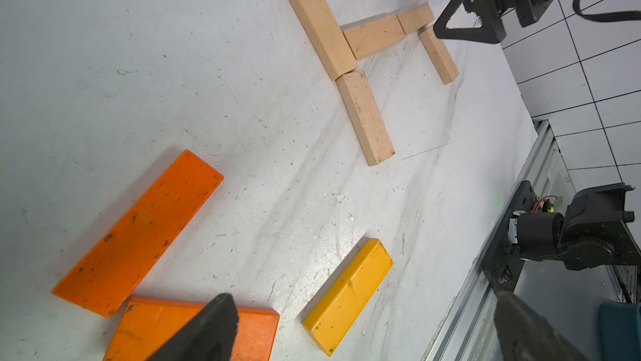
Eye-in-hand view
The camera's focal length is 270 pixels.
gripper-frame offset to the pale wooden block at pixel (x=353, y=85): left 0.006 m; up 0.025 m; forward 0.201 m
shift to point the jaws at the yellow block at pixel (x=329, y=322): left 0.024 m; down 0.116 m
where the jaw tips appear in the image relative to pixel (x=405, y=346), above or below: above
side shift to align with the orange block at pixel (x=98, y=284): left 0.135 m
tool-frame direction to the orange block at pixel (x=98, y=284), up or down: down
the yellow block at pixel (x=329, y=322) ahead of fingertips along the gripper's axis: 0.068 m
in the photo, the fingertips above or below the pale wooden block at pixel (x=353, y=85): below
